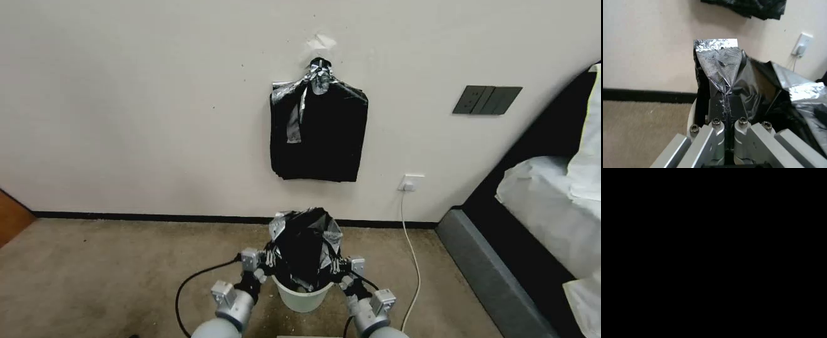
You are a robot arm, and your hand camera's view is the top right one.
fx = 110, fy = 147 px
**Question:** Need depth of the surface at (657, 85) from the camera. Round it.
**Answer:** 0.54 m

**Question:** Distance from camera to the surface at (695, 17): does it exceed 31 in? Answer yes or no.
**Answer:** no

